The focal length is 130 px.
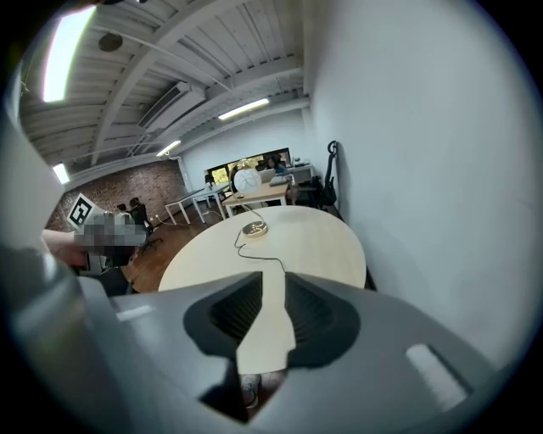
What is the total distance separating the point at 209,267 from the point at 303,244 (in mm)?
442

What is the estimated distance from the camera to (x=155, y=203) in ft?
12.79

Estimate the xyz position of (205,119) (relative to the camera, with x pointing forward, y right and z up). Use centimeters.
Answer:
(318.2, -212.1, 292.1)

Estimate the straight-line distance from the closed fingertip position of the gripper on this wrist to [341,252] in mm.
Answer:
450

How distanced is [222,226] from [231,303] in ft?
2.94

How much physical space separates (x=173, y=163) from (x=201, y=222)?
3570 millimetres

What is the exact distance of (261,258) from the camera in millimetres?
523

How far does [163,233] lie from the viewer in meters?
3.20

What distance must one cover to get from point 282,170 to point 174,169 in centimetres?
515.7

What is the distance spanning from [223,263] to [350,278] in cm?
51.1

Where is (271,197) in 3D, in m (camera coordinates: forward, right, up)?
(1.377, -0.033, 0.165)

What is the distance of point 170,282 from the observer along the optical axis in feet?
1.50

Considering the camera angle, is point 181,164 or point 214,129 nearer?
point 214,129

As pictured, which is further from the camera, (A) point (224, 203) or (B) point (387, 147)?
(A) point (224, 203)

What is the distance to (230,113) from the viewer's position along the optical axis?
2.34 meters

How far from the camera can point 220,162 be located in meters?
4.50

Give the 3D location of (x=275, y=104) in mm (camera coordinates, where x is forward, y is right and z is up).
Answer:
(2827, 30, 2895)

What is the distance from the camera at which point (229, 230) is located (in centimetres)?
82.7

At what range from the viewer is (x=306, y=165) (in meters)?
3.18

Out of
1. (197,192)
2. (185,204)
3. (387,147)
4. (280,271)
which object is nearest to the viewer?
(280,271)

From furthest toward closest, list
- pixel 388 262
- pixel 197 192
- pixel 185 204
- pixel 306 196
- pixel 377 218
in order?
pixel 185 204, pixel 197 192, pixel 306 196, pixel 377 218, pixel 388 262

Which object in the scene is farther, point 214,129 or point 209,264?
point 214,129

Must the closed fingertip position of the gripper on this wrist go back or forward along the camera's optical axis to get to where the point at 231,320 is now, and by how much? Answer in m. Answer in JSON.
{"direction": "back", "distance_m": 0.042}

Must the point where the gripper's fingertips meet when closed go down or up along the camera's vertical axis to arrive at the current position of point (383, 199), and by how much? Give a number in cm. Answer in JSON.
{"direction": "up", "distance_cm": 14.2}

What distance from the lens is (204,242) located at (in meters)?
0.75

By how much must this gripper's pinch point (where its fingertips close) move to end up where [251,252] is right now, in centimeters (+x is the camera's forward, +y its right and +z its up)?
(47.4, -9.9, -13.0)

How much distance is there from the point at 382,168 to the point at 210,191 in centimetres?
297.6
